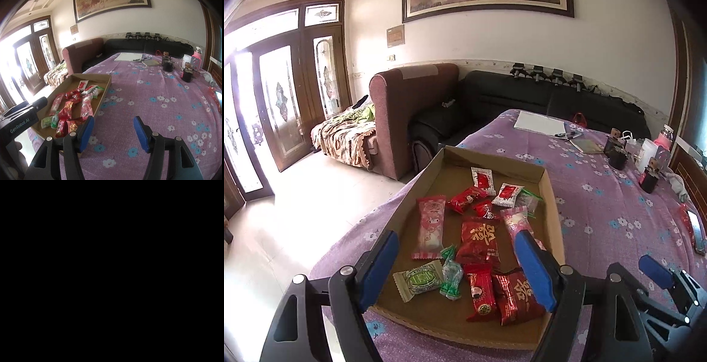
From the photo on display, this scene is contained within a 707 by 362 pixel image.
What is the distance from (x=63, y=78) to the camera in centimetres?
147.3

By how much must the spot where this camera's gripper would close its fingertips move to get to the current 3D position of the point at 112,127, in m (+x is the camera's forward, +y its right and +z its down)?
(0.071, -0.002, 0.044)

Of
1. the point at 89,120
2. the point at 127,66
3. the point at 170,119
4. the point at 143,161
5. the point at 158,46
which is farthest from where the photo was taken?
the point at 158,46

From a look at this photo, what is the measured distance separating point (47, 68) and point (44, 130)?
3.161m

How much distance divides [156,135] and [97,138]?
0.492 ft

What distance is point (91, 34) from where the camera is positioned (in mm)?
1717

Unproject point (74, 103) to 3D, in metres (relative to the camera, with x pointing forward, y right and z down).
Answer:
(0.247, -0.122, 0.028)

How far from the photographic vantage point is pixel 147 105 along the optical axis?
24.1 cm

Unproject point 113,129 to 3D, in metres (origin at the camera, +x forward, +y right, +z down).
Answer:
(0.196, 0.001, 0.083)

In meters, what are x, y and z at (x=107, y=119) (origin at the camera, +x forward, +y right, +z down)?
(0.220, -0.015, 0.066)

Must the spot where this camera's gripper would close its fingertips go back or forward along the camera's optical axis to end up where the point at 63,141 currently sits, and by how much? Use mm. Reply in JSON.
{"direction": "back", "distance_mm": 70}

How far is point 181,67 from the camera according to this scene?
1.366 feet

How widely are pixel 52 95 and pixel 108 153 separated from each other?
0.943ft

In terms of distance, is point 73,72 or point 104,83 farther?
point 73,72

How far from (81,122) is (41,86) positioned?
3091mm

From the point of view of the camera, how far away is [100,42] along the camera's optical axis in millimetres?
1615

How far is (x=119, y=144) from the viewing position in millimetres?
164

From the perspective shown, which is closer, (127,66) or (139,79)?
(139,79)

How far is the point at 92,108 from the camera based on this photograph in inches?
9.89

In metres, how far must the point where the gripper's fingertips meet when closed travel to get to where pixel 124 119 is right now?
0.093

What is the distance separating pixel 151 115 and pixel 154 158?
18.2 centimetres

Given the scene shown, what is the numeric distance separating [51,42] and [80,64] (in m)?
2.308

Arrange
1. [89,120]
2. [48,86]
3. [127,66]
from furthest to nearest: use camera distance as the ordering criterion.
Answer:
[48,86]
[127,66]
[89,120]

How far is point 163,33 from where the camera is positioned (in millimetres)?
1085

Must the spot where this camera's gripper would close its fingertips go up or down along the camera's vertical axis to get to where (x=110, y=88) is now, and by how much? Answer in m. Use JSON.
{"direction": "up", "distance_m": 0.060}

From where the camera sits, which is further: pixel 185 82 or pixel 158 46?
pixel 158 46

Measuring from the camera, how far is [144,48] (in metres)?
1.250
